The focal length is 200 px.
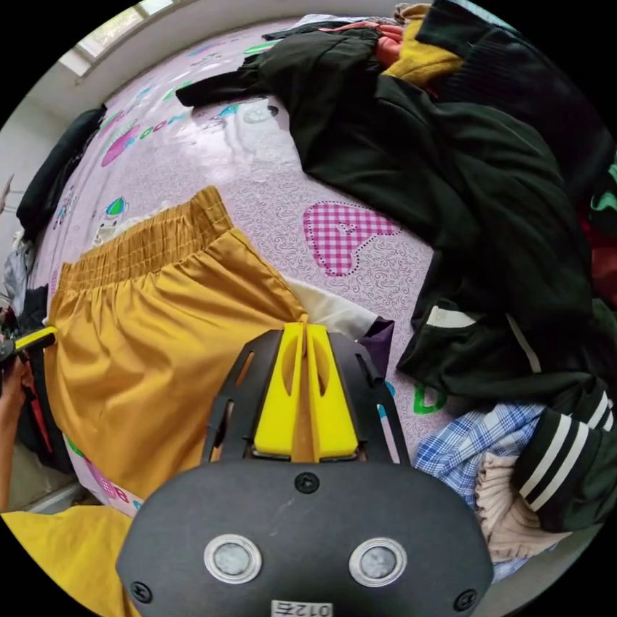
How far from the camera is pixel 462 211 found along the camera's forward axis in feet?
0.47

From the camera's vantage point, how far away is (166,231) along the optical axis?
0.17m

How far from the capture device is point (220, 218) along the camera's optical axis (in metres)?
0.17

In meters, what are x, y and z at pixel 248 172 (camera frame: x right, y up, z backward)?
(-0.071, 0.166, -0.214)

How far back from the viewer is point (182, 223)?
0.17 meters

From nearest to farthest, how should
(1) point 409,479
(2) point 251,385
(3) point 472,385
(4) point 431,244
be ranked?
(1) point 409,479 < (2) point 251,385 < (3) point 472,385 < (4) point 431,244

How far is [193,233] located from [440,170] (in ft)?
0.82

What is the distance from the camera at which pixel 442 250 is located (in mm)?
166

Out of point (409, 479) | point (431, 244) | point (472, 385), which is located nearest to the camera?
point (409, 479)

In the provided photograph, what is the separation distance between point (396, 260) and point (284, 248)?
11.1cm

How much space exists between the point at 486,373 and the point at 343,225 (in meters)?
0.20

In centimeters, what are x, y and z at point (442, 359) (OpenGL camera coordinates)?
(11.8, -4.2, -15.5)

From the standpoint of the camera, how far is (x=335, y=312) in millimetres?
161

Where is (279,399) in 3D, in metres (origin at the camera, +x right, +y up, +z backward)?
(-0.011, -0.033, -0.070)

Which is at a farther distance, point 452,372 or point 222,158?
point 222,158

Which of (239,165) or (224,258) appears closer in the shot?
(224,258)

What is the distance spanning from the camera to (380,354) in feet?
0.48

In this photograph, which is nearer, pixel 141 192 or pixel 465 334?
pixel 465 334

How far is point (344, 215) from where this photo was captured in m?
0.20

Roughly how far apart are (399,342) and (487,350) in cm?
8.7

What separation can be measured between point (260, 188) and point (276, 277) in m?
0.12

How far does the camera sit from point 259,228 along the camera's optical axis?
0.20 metres

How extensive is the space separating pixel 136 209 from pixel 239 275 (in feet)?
0.83
